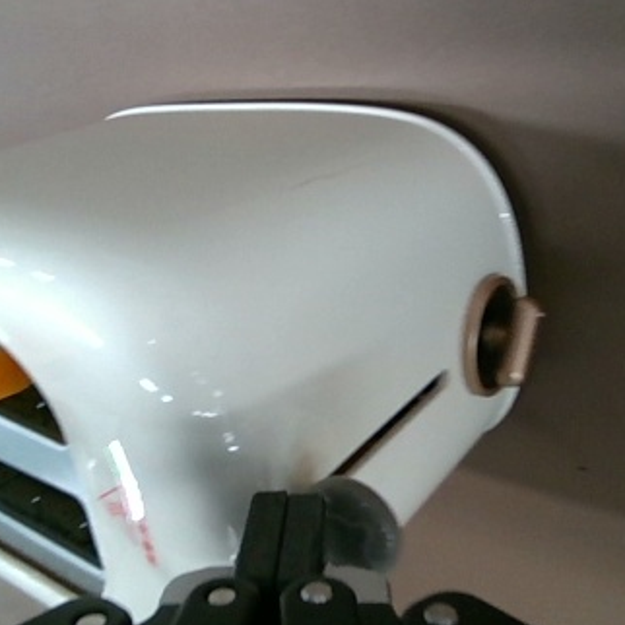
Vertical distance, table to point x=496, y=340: 4.7 cm
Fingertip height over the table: 15.2 cm
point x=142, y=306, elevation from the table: 15.0 cm
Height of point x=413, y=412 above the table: 9.1 cm
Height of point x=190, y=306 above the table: 14.3 cm
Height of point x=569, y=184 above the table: 0.0 cm
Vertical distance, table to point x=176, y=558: 16.3 cm
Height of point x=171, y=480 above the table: 16.1 cm
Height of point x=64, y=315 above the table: 15.8 cm
